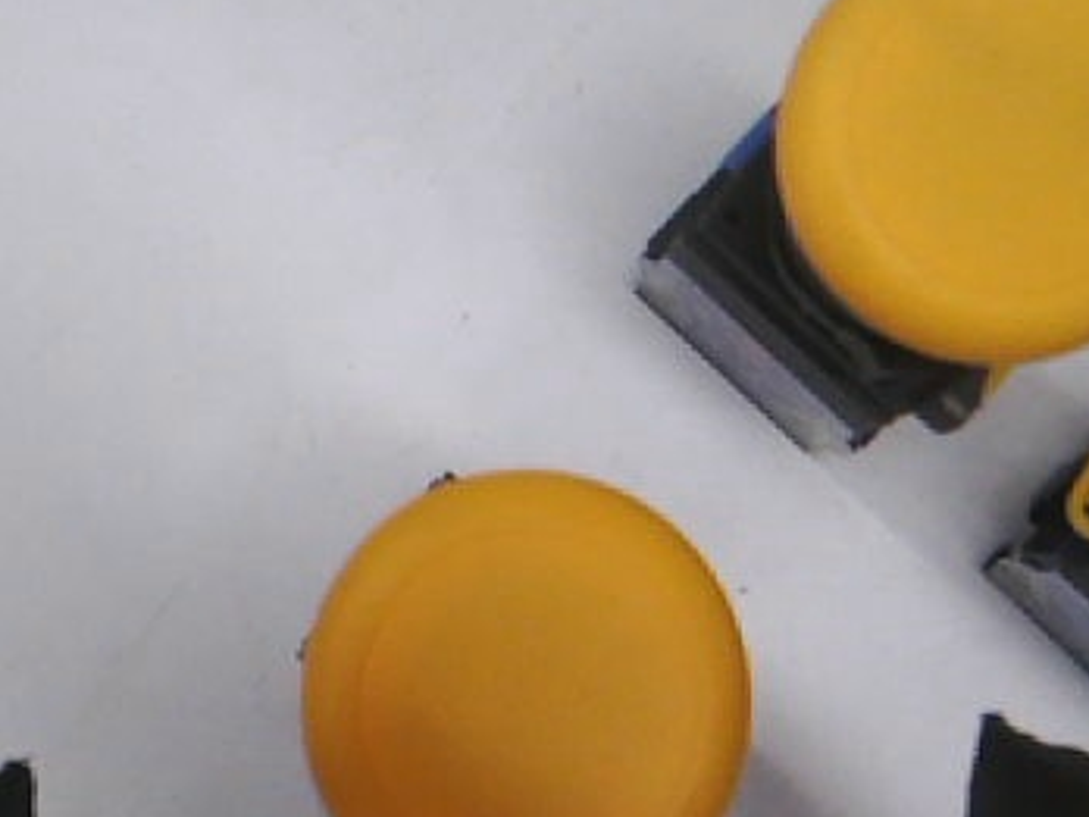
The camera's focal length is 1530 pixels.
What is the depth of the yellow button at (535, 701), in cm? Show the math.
Actual span ≈ 3.7 cm
Endpoints: (305, 701), (749, 701)
Span in the image = 749 - 305 = 444 px
Depth = focal length × actual span / span in the image = 1530 × 3.7 / 444 = 12.8 cm
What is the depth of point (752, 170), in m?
0.167
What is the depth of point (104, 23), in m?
0.205
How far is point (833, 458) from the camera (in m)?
0.206
